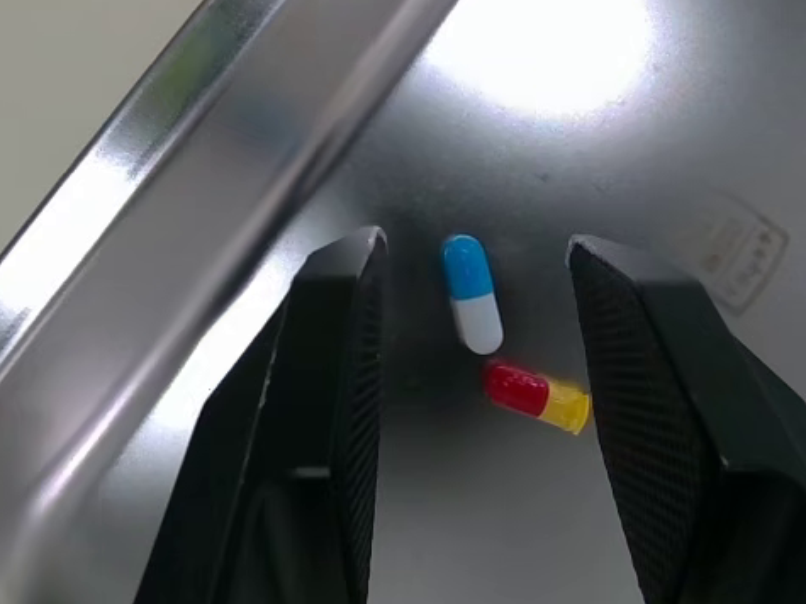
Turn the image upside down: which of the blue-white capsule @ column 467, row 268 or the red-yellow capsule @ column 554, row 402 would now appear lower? the blue-white capsule
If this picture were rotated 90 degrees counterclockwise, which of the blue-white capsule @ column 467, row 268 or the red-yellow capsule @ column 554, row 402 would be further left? the blue-white capsule
